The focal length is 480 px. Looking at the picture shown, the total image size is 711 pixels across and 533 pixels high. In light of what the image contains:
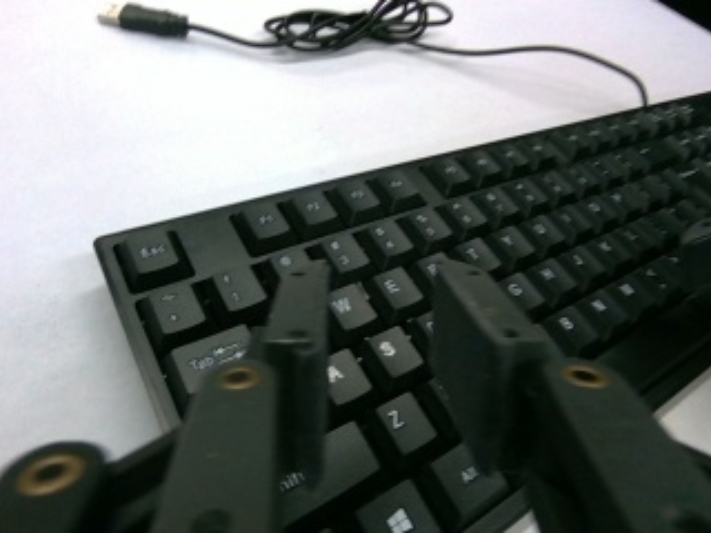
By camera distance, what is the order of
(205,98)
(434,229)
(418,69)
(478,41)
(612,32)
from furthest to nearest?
(612,32), (478,41), (418,69), (205,98), (434,229)

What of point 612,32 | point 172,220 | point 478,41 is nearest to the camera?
point 172,220

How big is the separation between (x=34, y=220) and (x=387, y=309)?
0.129 m

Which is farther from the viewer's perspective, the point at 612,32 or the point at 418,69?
the point at 612,32

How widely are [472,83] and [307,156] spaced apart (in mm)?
144

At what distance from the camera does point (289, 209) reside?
171 mm

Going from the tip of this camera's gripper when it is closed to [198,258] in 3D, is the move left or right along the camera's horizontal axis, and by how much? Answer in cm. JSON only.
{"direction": "left", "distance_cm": 5.6}

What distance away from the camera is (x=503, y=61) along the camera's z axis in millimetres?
339

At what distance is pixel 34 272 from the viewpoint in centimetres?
15.5

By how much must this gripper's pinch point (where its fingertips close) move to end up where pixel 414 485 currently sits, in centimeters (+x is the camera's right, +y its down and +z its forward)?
(0.9, 5.0, 1.2)

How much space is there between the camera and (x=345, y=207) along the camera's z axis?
0.178m

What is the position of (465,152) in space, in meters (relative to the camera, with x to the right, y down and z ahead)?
(0.049, -0.052, 0.218)

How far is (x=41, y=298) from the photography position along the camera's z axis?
150 millimetres

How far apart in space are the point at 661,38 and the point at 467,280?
0.484 m

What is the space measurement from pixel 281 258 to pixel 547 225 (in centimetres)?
11.2

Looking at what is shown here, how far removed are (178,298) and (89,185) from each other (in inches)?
3.14

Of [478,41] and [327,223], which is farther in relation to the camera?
[478,41]

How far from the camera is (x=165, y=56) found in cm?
25.0

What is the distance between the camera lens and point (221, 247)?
6.13 inches

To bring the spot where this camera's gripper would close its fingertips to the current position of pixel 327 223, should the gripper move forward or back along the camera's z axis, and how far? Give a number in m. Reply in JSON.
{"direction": "forward", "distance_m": 0.056}

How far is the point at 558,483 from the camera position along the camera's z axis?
65 millimetres

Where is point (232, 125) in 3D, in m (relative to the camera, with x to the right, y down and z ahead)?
(-0.058, -0.067, 0.226)

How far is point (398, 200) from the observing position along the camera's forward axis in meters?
0.185

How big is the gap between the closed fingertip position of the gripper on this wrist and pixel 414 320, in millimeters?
44

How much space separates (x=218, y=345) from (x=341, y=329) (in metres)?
0.036

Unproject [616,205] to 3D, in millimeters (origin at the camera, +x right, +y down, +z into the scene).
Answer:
(118, -28, 221)
